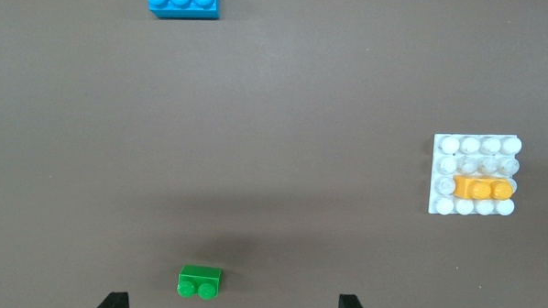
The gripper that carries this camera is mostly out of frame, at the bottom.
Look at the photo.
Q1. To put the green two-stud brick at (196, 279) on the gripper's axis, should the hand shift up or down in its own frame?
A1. down

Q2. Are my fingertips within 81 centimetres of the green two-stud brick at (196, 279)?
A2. Yep

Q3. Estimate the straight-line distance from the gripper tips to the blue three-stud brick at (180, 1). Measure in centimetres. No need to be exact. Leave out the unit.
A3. 43

